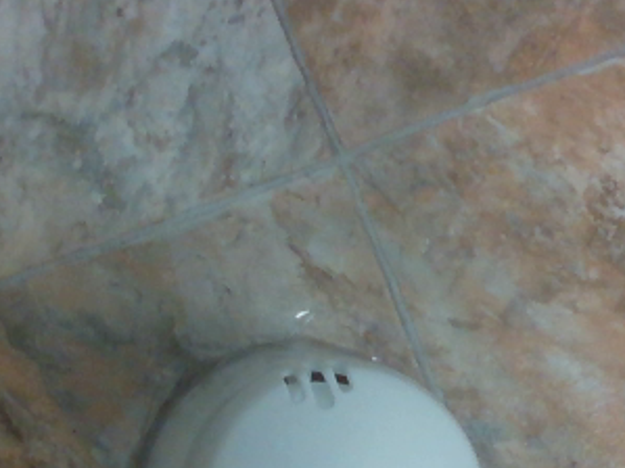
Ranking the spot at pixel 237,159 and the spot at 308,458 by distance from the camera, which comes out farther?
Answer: the spot at pixel 237,159
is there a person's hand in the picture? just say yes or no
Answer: no
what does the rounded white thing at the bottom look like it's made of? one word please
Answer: plastic
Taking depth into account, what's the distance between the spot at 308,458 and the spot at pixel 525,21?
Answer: 30.3 centimeters
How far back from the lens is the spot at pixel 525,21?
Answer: 60.0 centimeters
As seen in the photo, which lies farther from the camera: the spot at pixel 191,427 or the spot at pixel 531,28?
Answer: the spot at pixel 531,28
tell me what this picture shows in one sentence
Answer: a rounded white object with three small slots sits at the bottom of the view, against mottled brown and grey tiles with pale grout lines.
